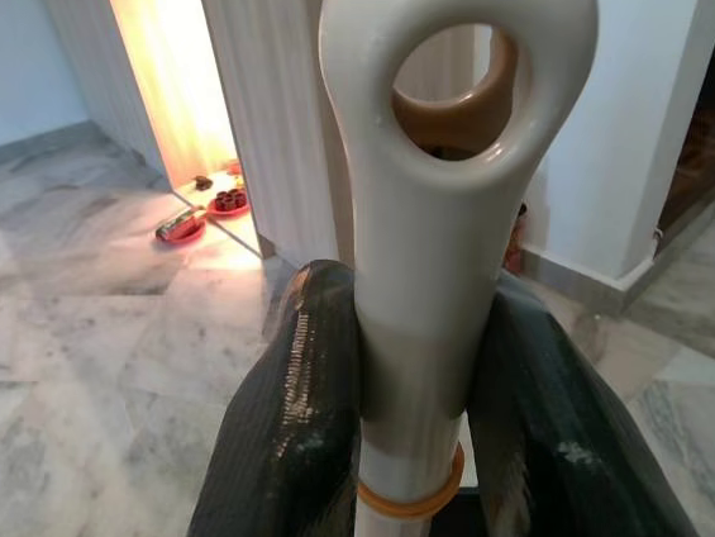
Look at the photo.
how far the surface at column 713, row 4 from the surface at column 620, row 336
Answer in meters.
0.647 m.
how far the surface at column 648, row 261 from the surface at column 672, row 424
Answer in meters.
0.395 m.
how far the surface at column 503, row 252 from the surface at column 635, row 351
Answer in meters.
1.159 m.
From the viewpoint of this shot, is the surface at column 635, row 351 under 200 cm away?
Yes.
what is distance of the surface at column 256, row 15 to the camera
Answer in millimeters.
949 mm.
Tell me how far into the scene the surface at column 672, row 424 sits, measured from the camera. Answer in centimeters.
91.7 cm.
